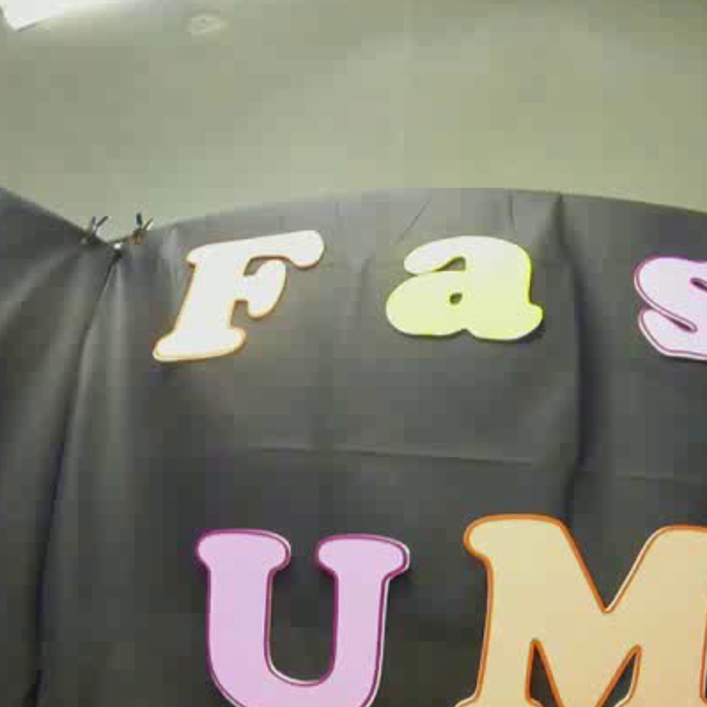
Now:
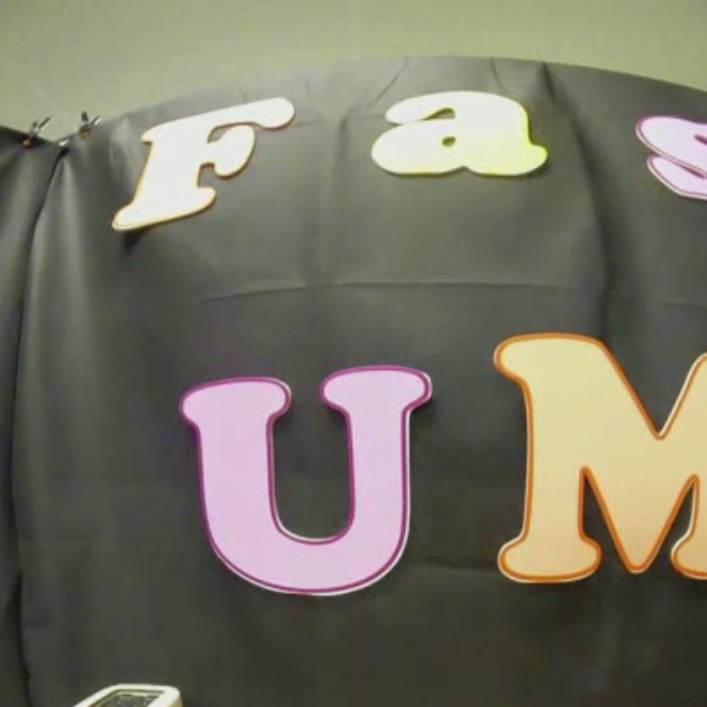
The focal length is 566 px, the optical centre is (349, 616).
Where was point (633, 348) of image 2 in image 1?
[593, 522]
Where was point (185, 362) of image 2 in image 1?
[204, 505]
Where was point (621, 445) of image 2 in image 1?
[570, 620]
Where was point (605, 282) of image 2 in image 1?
[576, 456]
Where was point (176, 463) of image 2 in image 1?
[188, 596]
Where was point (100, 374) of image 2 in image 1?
[130, 504]
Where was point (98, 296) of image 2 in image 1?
[135, 422]
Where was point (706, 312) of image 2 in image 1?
[667, 484]
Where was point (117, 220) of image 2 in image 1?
[157, 350]
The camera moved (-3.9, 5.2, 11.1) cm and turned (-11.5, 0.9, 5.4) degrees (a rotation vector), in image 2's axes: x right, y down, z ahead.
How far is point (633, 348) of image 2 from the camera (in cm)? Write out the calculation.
Same point in image 1: (593, 522)
Lens distortion: too large to triangulate
Estimated depth ≈ 51.5 cm
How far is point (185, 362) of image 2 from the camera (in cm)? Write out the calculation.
Same point in image 1: (204, 505)
Lens distortion: too large to triangulate
Estimated depth ≈ 64.8 cm
